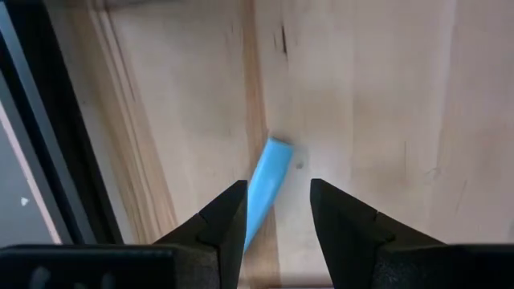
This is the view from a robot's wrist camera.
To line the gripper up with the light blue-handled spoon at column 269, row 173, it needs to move 5 millimetres to the left.
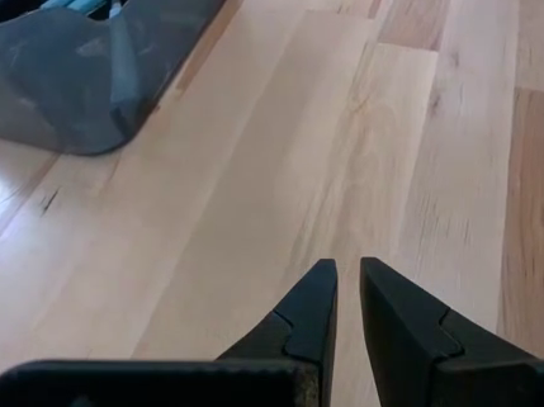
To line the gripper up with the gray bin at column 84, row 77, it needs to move 111 millimetres to the left.
